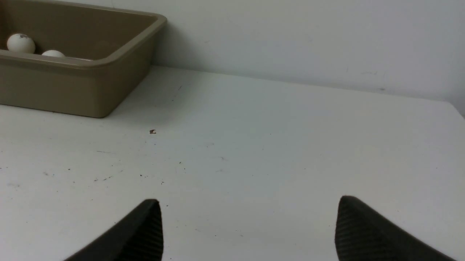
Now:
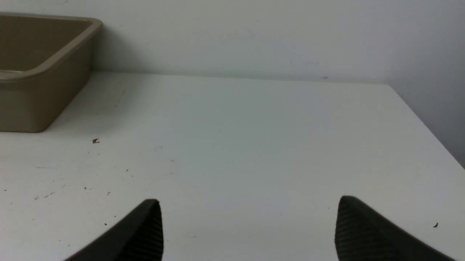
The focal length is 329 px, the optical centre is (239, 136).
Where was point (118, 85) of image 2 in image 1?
[175, 80]
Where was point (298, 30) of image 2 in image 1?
[359, 38]
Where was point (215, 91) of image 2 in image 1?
[267, 93]
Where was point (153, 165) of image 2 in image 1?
[204, 160]
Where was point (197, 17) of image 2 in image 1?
[258, 19]
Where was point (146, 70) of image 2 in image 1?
[202, 68]
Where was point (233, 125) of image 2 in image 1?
[284, 129]
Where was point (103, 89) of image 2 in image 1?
[161, 83]
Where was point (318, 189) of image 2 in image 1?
[369, 204]
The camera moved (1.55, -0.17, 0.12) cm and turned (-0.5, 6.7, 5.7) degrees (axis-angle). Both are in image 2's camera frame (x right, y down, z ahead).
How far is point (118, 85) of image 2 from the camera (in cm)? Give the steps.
Same point in image 1: (175, 80)
Lens distortion: small
With the camera's turn undone = (175, 80) rotated by (0.5, -6.7, -5.7) degrees = (128, 84)
Shift in x = 128 - 118 = 10 px
Pixels from centre = 128 - 239 = -111 px
Depth = (focal length · move right - pixels from centre · move ahead) / shift = (329 · 1.55 - (-111) · 0.12) / 10 = (509.95 - (-13.32)) / 10 = 523.27 / 10 = 52.3 cm
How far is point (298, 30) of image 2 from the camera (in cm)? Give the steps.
Same point in image 1: (359, 38)
Lens distortion: small
With the camera's turn undone = (359, 38) rotated by (0.5, -6.7, -5.7) degrees = (307, 29)
Shift in x = 307 - 298 = 9 px, too small to triangulate
Depth ≈ 54.6 cm
